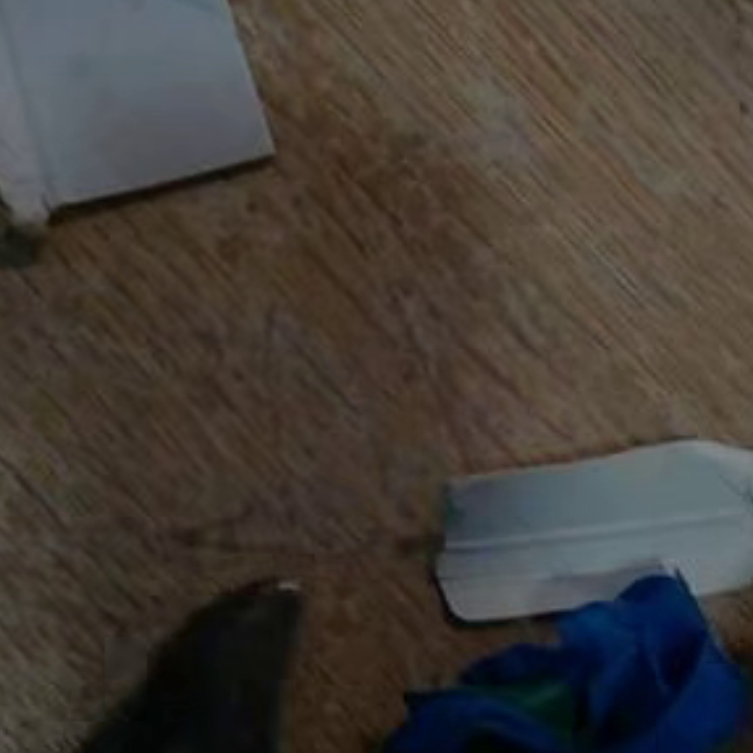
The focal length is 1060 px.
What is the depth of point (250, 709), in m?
0.09
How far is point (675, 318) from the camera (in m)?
0.13
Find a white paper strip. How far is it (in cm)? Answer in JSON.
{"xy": [644, 518], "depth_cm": 12.0}
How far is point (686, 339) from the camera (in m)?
0.13
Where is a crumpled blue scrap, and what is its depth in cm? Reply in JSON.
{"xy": [594, 683], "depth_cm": 10.4}
